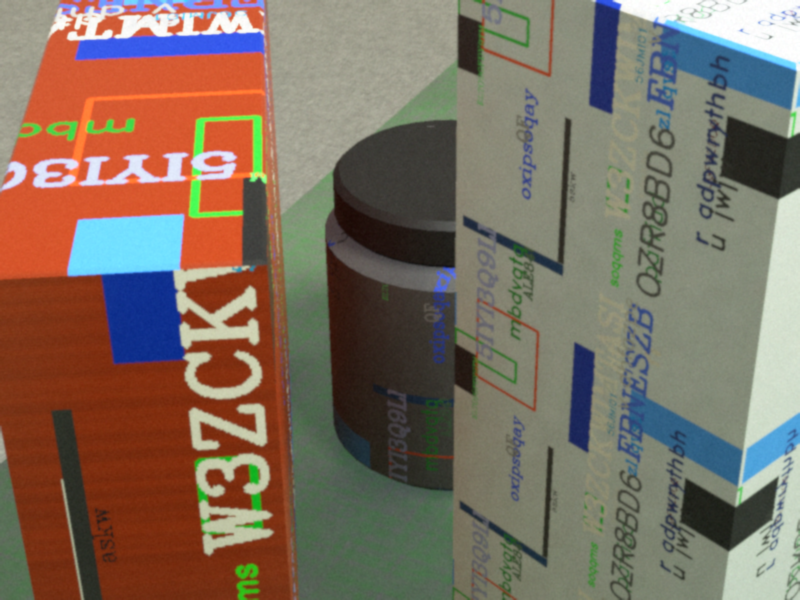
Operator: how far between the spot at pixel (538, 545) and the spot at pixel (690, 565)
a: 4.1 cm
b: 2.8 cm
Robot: a: 4.1 cm
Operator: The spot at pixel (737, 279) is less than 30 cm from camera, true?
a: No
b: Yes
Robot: b: Yes
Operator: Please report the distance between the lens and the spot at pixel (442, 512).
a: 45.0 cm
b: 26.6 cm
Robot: a: 45.0 cm
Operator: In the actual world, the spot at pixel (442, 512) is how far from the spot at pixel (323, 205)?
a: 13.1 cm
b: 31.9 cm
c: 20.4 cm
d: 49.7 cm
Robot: c: 20.4 cm
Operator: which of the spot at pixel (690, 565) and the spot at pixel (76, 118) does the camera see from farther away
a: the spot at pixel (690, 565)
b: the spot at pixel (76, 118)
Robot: b: the spot at pixel (76, 118)
